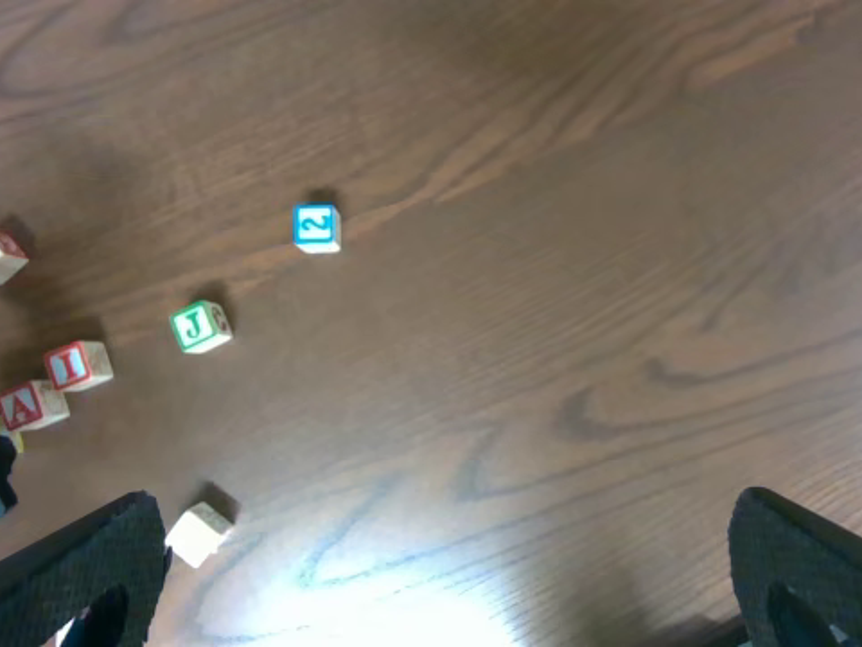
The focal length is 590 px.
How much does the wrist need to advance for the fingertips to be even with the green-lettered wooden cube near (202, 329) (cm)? 31.4
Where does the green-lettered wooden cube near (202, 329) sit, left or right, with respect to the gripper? left
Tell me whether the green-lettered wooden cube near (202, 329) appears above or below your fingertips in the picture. above
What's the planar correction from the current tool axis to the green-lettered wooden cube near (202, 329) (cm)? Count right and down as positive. (-17.6, 11.3)
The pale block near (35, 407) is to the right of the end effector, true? no
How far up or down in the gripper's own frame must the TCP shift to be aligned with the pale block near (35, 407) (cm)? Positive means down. 16.3
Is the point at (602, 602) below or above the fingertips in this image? below
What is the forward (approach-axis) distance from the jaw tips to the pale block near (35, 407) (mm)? 287
